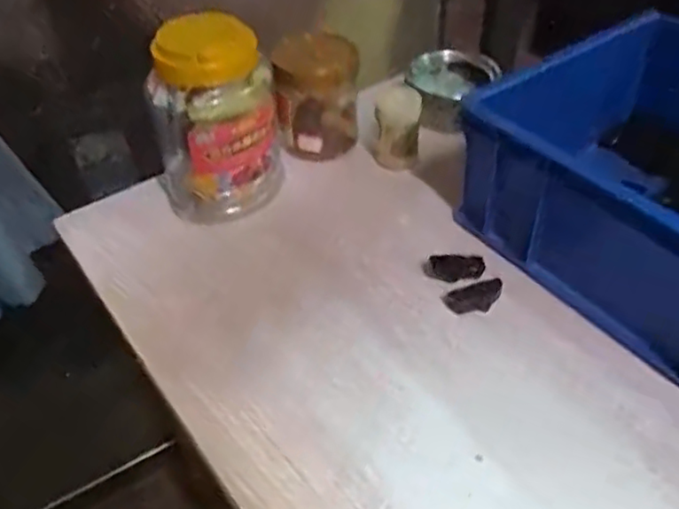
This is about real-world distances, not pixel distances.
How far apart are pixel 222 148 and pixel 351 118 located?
183 millimetres

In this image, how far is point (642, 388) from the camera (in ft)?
1.491

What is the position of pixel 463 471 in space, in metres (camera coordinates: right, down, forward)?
(0.082, 0.144, 0.423)

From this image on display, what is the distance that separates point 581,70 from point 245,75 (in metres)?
0.289

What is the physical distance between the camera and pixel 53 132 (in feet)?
3.385

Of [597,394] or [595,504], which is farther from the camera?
[597,394]

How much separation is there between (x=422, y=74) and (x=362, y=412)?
0.409 meters

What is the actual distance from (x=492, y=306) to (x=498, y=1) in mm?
681

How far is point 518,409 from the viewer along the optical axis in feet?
1.487

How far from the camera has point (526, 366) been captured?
47.7 cm

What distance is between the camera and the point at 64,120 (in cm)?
103.5

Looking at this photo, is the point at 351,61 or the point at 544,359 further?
the point at 351,61

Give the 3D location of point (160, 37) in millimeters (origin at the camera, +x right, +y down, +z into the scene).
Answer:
(-147, -178, 523)

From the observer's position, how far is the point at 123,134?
3.770 ft

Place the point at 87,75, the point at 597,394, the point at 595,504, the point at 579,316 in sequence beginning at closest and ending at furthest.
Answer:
the point at 595,504 → the point at 597,394 → the point at 579,316 → the point at 87,75

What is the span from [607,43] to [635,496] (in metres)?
0.372

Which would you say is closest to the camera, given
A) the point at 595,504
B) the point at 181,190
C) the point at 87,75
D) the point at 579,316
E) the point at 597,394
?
the point at 595,504

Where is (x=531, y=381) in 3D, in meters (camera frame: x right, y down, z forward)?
(0.141, 0.093, 0.468)

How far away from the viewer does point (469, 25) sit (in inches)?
40.68

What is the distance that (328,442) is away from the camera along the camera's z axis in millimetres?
439

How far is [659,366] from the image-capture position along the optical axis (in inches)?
18.25

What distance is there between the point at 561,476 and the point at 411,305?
0.174 metres

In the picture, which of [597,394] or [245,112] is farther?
[245,112]
